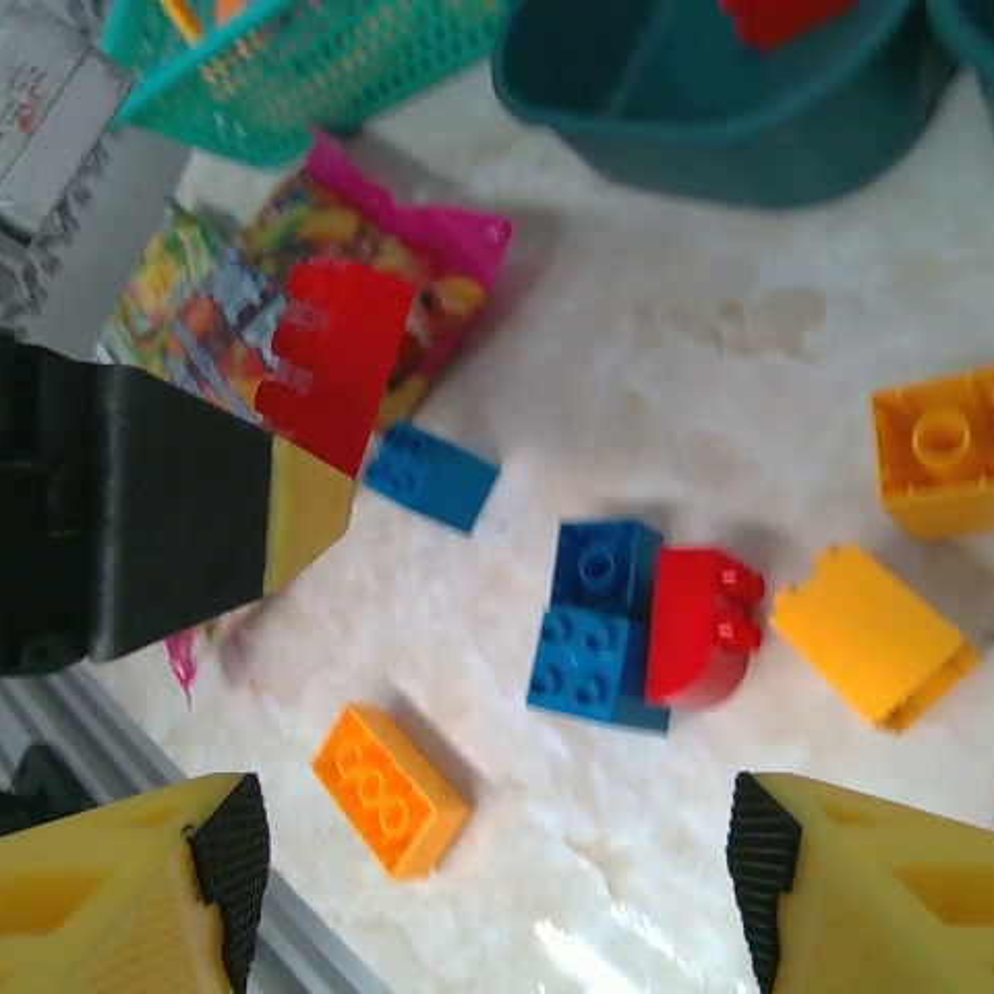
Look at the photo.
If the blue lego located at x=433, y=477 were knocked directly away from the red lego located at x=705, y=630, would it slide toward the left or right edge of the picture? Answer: Left
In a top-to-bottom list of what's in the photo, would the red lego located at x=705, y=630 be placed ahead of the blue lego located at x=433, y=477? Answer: No
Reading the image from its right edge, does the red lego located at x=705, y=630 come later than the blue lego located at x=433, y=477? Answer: No
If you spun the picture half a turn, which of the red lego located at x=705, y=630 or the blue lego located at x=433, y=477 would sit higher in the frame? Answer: The red lego
